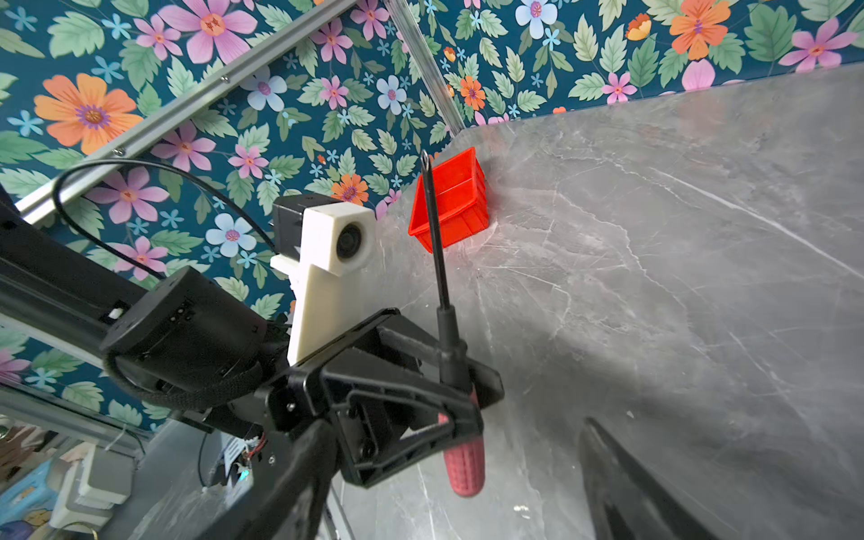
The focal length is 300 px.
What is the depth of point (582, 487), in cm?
22.6
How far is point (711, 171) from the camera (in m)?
0.345
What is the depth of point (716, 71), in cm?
44.2
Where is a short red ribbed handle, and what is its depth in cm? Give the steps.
Pixel: (463, 458)
Endpoints: (448, 473), (485, 464)
Apparent size = sqrt((485 - 448)**2 + (473 - 464)**2) = 38 px
Physical size ~ 1.8 cm
Depth = focal length * physical size / apparent size = 300 * 1.8 / 38 = 14.2 cm
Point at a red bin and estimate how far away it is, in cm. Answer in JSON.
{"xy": [460, 181], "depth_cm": 62.6}
